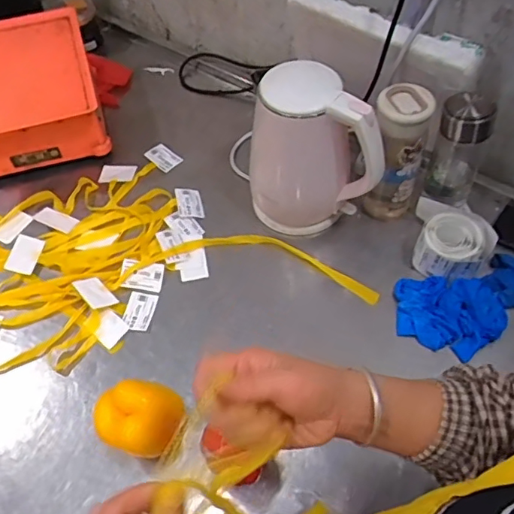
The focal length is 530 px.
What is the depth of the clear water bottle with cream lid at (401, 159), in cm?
74.3
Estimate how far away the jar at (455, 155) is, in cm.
72.4
